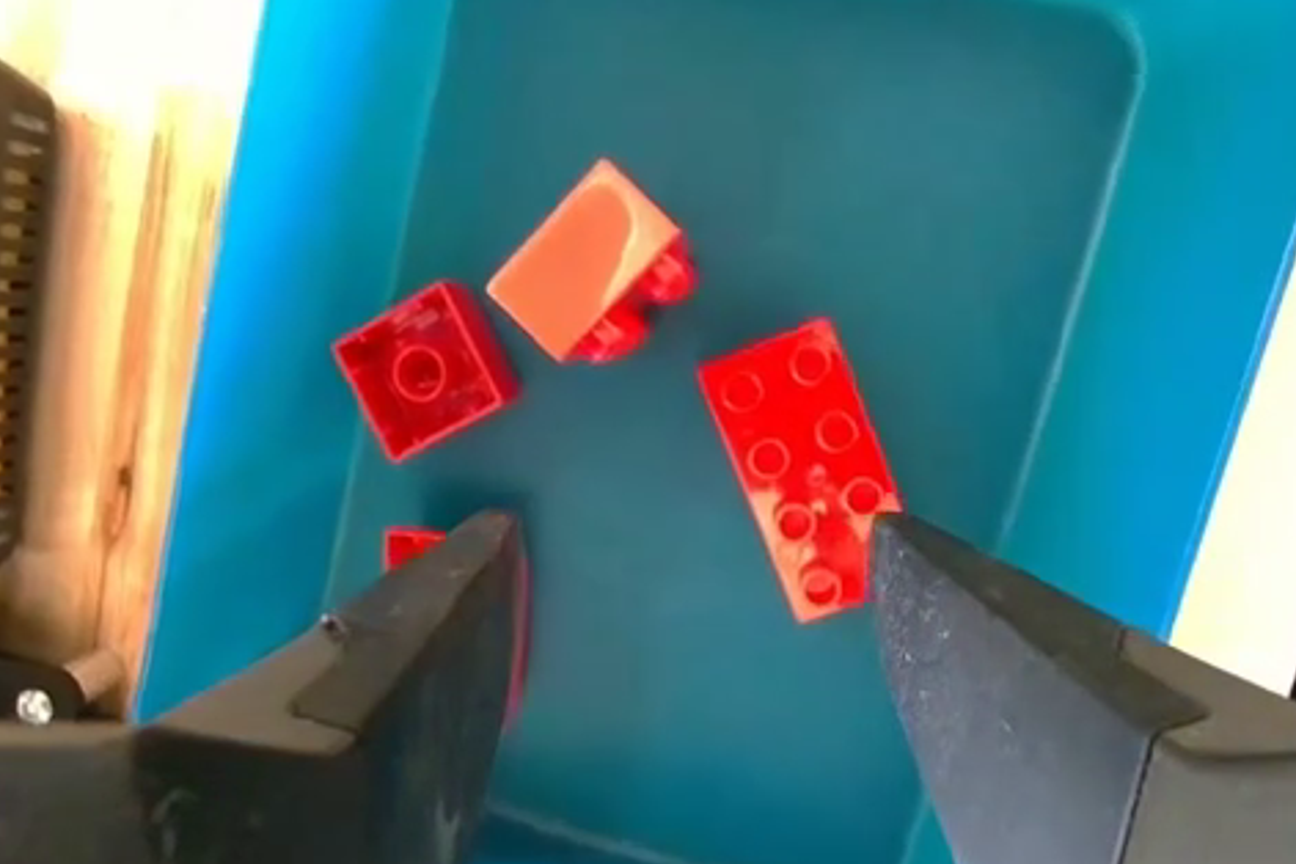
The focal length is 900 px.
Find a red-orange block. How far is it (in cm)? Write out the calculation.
Location: (601, 265)
Edge pixels: (534, 339), (660, 212)
Size in pixels = sqrt((660 - 534)^2 + (339 - 212)^2) = 179 px
Actual size: about 3.2 cm
Depth = focal length * actual size / size in pixels = 900 * 3.2 / 179 = 16.1 cm
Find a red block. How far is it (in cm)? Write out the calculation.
Location: (777, 392)
Edge pixels: (761, 344), (863, 600)
Size in pixels = sqrt((863 - 761)^2 + (600 - 344)^2) = 276 px
Actual size: about 6.1 cm
Depth = focal length * actual size / size in pixels = 900 * 6.1 / 276 = 19.9 cm
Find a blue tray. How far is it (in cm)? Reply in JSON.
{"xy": [967, 108], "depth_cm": 21.2}
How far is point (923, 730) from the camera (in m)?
0.09
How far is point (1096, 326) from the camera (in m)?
0.20
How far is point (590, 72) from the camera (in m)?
0.22
